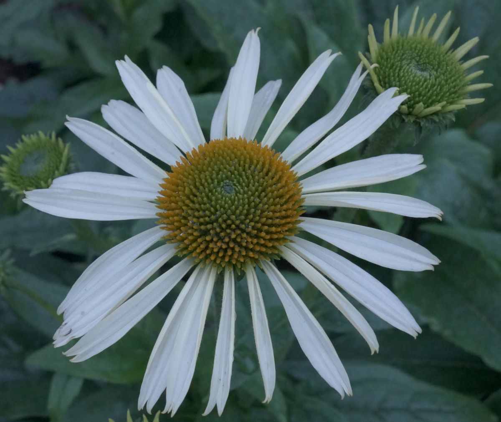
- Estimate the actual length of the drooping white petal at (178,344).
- 4 centimetres
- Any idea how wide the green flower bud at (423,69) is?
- 3 centimetres
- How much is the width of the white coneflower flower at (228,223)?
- 10 centimetres
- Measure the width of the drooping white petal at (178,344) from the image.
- 1 centimetre
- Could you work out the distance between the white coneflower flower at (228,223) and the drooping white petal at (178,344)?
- 3 centimetres
